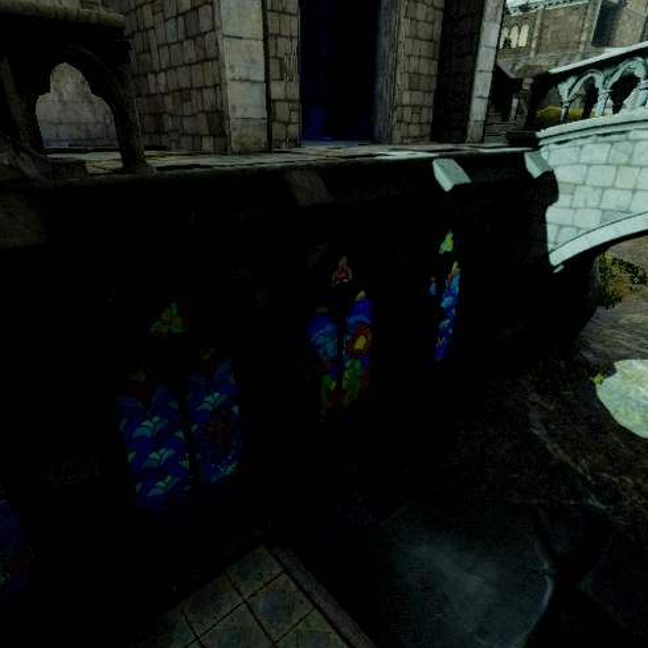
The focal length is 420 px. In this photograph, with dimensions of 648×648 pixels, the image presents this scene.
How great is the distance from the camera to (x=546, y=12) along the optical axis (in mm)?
39106

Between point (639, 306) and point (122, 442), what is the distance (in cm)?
1976

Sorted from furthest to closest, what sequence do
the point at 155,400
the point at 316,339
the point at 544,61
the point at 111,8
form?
the point at 544,61
the point at 316,339
the point at 155,400
the point at 111,8

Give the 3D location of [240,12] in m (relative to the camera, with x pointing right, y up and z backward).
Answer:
(-1.20, 4.40, -6.12)

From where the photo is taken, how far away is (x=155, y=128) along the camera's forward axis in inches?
330

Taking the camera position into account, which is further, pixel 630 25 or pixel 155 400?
pixel 630 25

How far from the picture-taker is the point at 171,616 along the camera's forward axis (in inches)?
246

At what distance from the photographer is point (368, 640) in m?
6.10

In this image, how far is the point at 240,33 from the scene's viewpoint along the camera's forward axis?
6212 mm

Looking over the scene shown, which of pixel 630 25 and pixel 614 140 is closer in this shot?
pixel 614 140

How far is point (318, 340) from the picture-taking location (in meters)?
30.0

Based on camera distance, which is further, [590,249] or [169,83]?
[590,249]

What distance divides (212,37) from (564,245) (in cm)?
817

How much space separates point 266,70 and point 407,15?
16.1 ft

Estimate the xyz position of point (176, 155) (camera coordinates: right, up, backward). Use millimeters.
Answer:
(-2293, 2595, -6591)

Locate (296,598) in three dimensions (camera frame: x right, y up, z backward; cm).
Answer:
(-44, -434, -653)

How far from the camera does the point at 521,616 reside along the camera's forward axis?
661 centimetres

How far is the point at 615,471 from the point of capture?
922cm

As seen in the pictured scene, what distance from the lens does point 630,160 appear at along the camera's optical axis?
27.7 ft

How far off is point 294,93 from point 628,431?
1087 centimetres

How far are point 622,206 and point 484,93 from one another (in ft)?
14.0

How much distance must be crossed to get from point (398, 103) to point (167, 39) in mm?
5361

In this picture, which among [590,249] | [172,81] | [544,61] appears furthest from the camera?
[544,61]
